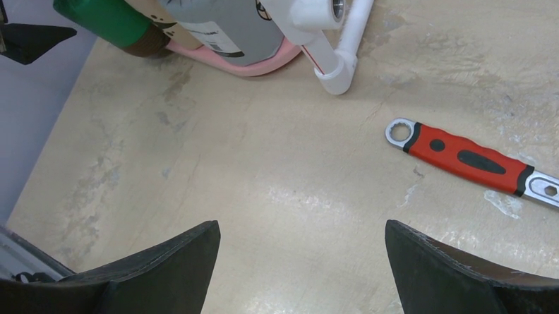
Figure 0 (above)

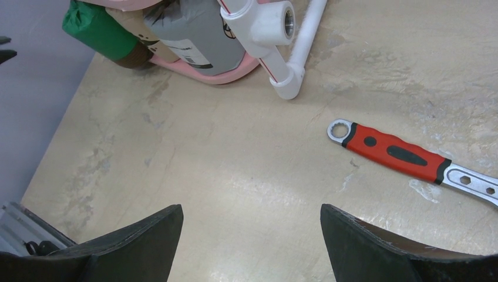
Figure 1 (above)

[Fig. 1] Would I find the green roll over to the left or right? left
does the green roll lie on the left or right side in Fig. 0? left
